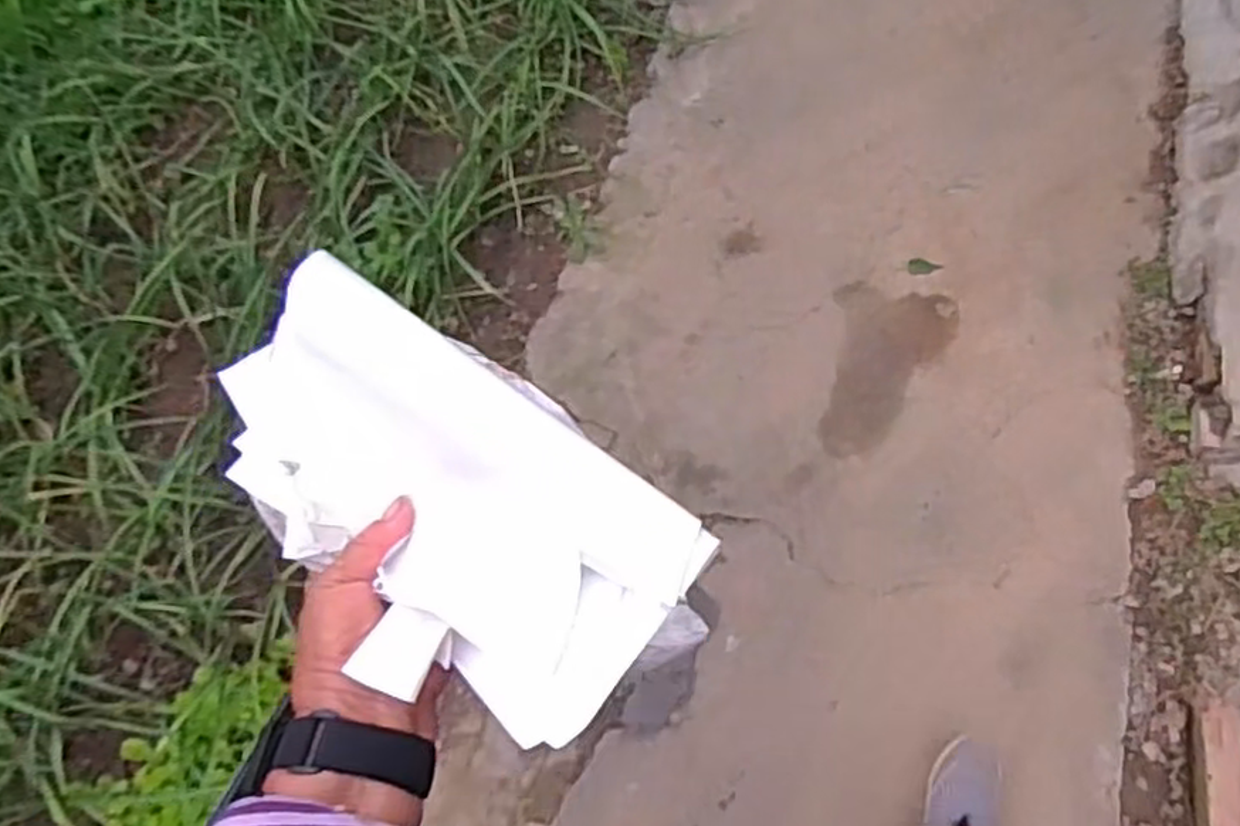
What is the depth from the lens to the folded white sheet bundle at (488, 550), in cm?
43.8
